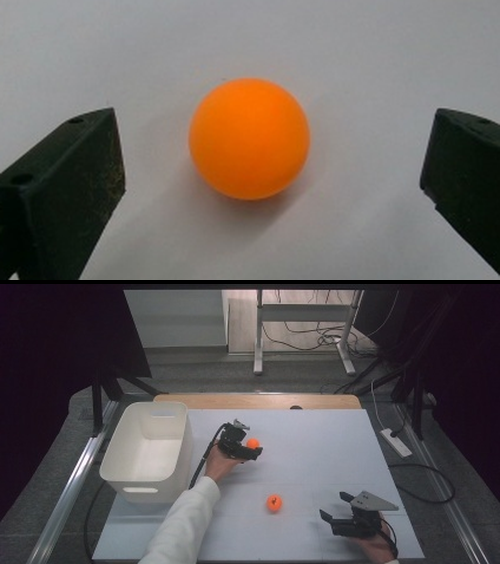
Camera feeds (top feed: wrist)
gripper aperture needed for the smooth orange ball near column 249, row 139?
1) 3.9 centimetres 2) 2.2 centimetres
1
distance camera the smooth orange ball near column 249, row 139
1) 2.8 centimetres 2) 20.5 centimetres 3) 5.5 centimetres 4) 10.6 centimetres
4
